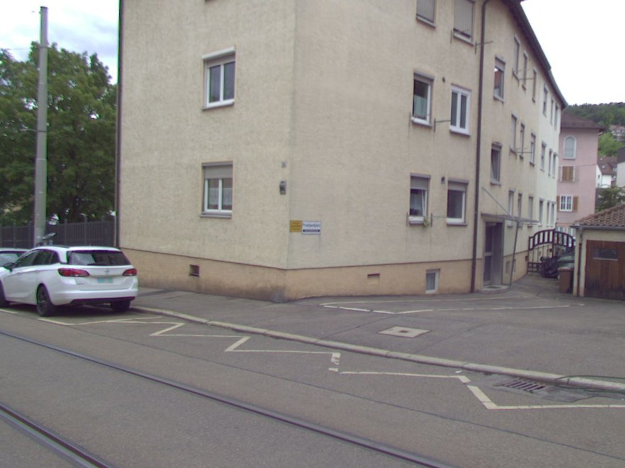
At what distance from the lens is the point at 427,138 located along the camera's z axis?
53.9ft

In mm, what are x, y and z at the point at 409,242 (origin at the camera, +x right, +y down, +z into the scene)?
(2724, 215, 16029)

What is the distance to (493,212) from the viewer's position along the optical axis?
19078 mm

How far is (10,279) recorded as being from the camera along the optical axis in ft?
46.0

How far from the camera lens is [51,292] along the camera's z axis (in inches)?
491

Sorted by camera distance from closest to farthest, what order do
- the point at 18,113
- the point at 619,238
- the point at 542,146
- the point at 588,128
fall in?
the point at 619,238 < the point at 542,146 < the point at 18,113 < the point at 588,128

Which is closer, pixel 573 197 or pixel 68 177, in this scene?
pixel 68 177

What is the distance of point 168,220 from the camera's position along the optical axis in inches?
671

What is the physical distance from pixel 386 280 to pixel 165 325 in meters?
6.32

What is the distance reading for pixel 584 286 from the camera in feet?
63.7

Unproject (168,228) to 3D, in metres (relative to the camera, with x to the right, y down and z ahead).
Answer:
(-4.02, -0.14, 17.04)

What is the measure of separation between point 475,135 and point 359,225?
613 centimetres

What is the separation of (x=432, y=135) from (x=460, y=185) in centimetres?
210

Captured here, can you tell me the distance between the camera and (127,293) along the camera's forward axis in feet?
42.4

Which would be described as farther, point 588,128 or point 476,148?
point 588,128

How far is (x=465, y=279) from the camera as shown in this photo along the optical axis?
18.1 metres

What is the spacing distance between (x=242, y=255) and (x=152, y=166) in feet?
17.0

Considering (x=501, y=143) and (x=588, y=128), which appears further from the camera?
(x=588, y=128)

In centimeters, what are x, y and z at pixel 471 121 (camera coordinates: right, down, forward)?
(506, -349, 1799)

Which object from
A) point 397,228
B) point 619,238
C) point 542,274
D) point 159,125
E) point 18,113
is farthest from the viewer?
point 18,113

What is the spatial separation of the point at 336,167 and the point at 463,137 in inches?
225

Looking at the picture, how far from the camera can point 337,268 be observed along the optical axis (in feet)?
46.5

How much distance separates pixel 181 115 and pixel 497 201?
1049 cm
